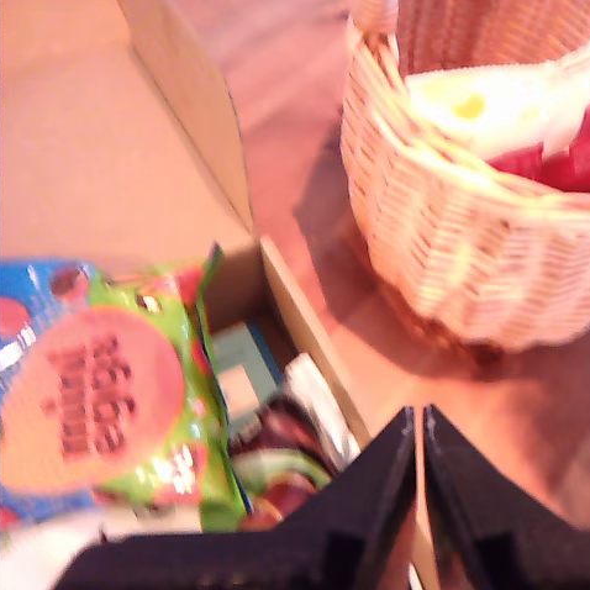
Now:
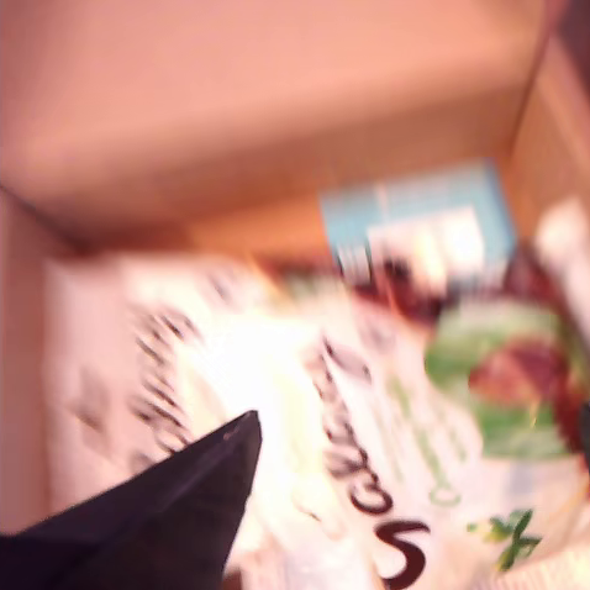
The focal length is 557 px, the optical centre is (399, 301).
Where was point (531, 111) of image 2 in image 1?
[267, 282]
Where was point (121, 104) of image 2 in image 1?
out of view
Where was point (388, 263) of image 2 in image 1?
hidden
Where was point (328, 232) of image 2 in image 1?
hidden
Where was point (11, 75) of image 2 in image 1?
out of view
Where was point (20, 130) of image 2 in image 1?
out of view
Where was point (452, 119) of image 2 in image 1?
hidden
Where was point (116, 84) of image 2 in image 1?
out of view
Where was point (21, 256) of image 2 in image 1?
out of view
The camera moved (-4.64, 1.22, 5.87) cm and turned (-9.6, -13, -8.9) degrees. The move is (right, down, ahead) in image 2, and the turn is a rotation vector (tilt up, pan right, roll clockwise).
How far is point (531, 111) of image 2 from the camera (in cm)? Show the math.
Match in image 1: (267, 282)
Lens distortion: small
Corrected for the turn = (267, 282) rotated by (9.6, 13, 8.9) degrees = (406, 178)
Parallax in x = 406 − 531 = -125 px
Pixels from centre = 406 − 399 = 7 px
Depth = (focal length × move right − pixels from centre × move ahead) / parallax = (557 × (-4.64) − 7 × 5.87) / (-125) = (-2584.48 − 41.09) / (-125) = -2625.57 / (-125) = 21.0 cm
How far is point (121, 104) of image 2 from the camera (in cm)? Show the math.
Match in image 1: out of view, so can't triangulate
Estimated depth ≈ 19.3 cm
